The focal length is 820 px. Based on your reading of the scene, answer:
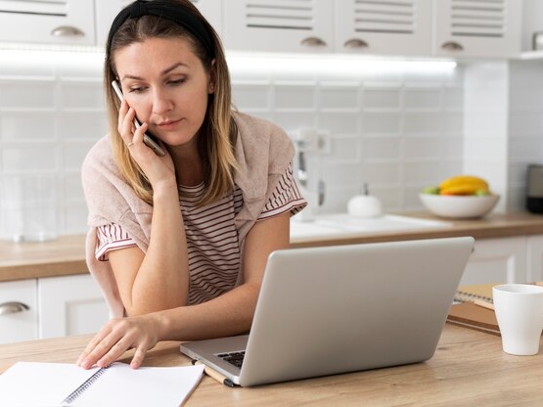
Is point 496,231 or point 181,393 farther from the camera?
point 496,231

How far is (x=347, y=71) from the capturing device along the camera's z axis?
11.5 feet

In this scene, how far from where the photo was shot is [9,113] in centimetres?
288

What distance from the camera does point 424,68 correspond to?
144 inches

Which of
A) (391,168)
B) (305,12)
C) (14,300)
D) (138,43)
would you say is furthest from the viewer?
(391,168)

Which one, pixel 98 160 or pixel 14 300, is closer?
pixel 98 160

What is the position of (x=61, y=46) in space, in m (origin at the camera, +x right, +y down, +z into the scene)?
(-0.71, -0.53, 2.76)

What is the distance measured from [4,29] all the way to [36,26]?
0.10 meters

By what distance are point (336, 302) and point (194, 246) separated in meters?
0.72

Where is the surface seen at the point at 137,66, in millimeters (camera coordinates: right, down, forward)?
(-265, -272, 1613)

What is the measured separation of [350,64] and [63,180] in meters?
1.32

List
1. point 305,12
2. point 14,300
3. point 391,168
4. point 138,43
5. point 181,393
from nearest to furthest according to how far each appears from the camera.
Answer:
1. point 181,393
2. point 138,43
3. point 14,300
4. point 305,12
5. point 391,168

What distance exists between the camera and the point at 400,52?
3217 mm

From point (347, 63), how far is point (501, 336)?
7.35 ft

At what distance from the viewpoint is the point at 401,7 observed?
3204mm

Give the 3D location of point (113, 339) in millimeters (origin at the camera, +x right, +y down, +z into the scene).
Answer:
(-247, 211, 1271)

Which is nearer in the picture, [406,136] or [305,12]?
[305,12]

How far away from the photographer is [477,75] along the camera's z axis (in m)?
3.72

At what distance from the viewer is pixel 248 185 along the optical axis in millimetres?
1787

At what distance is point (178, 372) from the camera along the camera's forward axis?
123 cm

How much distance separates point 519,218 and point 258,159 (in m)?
1.88

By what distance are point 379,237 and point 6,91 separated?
1.40 meters

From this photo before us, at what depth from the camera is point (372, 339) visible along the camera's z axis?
123cm
